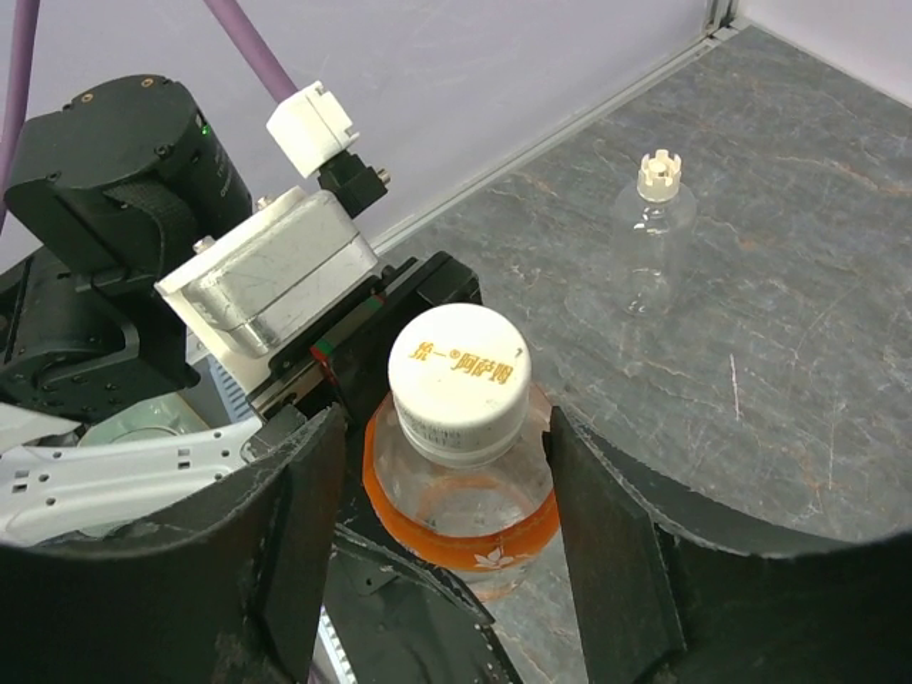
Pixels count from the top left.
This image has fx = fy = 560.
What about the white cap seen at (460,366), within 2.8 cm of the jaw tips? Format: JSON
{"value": false}
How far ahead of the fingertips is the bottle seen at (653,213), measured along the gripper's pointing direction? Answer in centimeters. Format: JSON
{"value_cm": 30.2}
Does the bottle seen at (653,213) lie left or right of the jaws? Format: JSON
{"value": "right"}
